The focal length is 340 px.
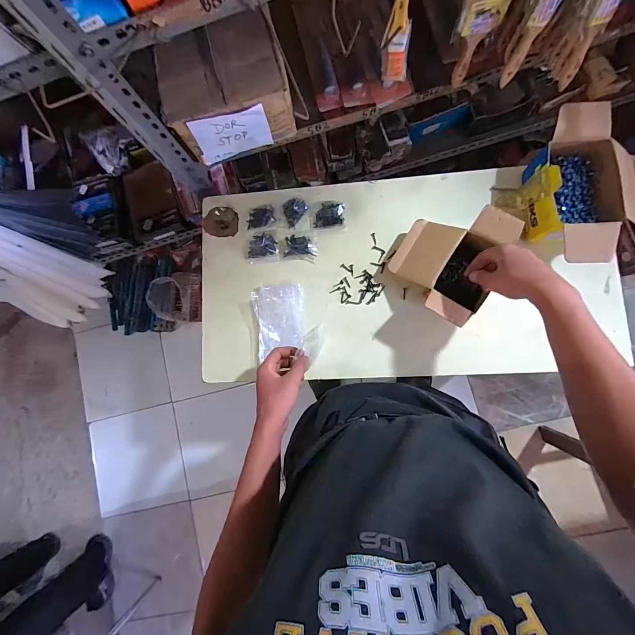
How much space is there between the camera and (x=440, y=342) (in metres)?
0.64

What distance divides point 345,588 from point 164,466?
5.126 feet

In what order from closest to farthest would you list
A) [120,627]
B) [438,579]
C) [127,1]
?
[438,579] → [127,1] → [120,627]

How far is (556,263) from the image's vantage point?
626 mm

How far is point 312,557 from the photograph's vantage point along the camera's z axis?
0.22m

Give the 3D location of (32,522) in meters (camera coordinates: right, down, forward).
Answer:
(-1.214, 0.869, 1.444)

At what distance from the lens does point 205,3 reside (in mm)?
397

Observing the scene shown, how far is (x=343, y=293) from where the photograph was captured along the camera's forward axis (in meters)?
0.67

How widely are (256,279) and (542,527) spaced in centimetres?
58.4

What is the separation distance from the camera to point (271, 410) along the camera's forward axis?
1.594ft

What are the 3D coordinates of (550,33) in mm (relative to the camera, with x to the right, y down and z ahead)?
(401, -491, 568)

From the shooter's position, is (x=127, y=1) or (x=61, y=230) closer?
(x=127, y=1)

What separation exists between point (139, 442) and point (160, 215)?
1069 mm

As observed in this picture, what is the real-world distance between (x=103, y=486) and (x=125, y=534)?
216mm

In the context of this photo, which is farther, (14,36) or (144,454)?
(144,454)

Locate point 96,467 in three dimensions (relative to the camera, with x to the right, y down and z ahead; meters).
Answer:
(-0.933, 0.631, 1.427)

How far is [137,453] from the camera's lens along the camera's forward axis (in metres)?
1.49

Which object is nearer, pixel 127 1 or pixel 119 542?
pixel 127 1

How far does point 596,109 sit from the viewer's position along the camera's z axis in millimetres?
544

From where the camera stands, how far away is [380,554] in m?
0.22

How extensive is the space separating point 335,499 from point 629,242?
1.48 m

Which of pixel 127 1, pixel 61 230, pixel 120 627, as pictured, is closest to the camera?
pixel 127 1
